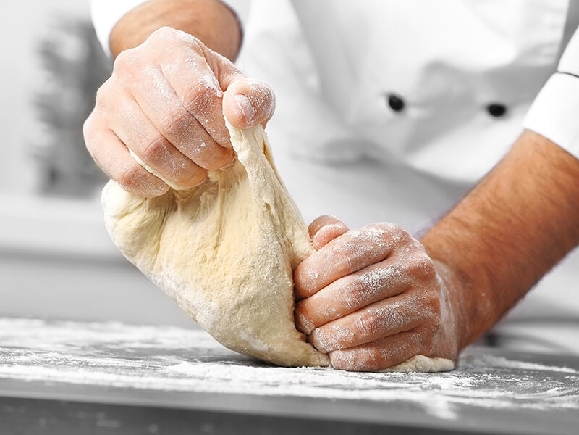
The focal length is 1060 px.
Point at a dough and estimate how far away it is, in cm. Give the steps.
Location: (229, 252)
Edges: (108, 183), (449, 368)
Span in pixels = √((449 - 108)² + (368 - 183)²) = 388 px
Real span ≈ 24.0 cm
Distance = focal length × real span / span in pixels = 1060 × 24.0 / 388 = 65.6 cm
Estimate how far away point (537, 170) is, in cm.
76.9
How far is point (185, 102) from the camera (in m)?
0.606
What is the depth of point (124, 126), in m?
0.633
